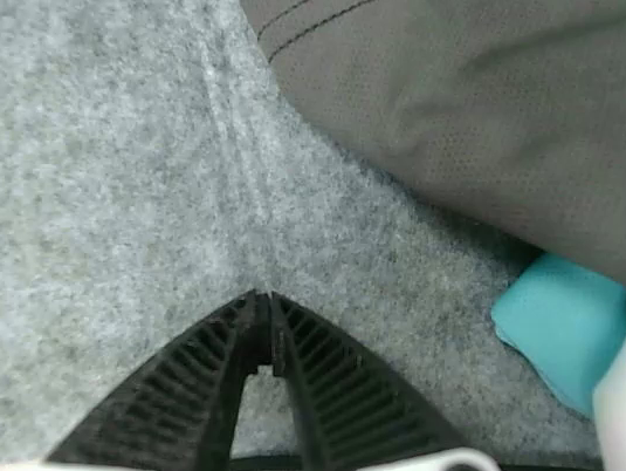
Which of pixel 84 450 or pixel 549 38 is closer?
pixel 84 450

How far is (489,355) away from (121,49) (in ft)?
0.47

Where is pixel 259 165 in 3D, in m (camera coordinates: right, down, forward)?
(-0.016, -0.020, 0.154)

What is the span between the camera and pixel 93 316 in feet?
0.48

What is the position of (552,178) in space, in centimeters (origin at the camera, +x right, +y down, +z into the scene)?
(6.2, -1.5, 13.8)

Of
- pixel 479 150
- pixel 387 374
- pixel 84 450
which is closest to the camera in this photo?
pixel 84 450

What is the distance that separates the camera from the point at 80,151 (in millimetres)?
145

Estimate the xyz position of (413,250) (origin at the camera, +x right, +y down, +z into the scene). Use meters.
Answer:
(0.031, 0.005, 0.165)

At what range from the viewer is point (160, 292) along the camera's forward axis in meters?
0.15

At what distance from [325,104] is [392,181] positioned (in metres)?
0.03

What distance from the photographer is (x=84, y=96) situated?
0.477ft

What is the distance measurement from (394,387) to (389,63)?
0.09 m

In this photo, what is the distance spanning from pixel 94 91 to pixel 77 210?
3.3 cm

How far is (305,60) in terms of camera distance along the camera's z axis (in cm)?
15.1

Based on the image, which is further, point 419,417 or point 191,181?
point 191,181

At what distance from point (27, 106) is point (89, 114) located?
1.6cm

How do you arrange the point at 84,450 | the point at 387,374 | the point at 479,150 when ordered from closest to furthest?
the point at 84,450 → the point at 387,374 → the point at 479,150

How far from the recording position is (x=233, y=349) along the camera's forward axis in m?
0.11

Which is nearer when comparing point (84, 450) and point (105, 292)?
point (84, 450)

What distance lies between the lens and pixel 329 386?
10.3 centimetres

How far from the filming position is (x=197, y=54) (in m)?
0.15

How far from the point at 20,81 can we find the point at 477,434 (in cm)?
16.9

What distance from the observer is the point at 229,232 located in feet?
0.49
